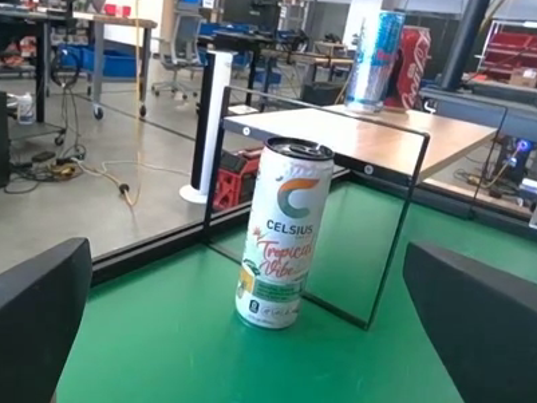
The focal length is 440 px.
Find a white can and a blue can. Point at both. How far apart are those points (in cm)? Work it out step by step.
White can: pixel (296, 162), depth ~ 31.3 cm
Blue can: pixel (376, 50), depth ~ 58.6 cm
Gap across the image ~ 23.3 cm
Depth gap = 58.6 - 31.3 = 27.3 cm
Straight-line distance = sqrt(gap across the image**2 + depth gap**2) = sqrt(23.3**2 + 27.3**2) = 35.9 cm
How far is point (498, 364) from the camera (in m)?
0.078
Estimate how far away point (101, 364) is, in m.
0.313
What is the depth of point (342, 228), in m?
0.582
